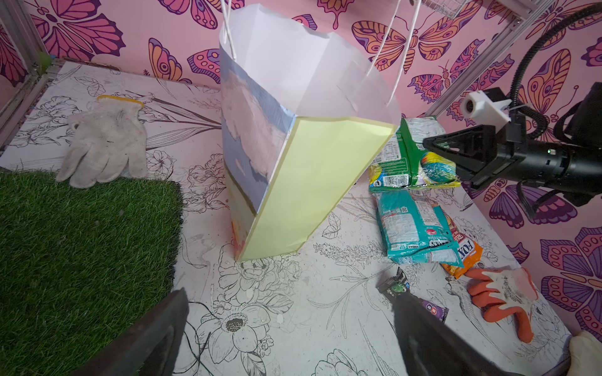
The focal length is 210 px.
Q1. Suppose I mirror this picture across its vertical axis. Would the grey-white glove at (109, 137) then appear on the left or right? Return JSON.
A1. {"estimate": "right"}

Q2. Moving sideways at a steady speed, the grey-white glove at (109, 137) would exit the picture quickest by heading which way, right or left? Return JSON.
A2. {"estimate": "left"}

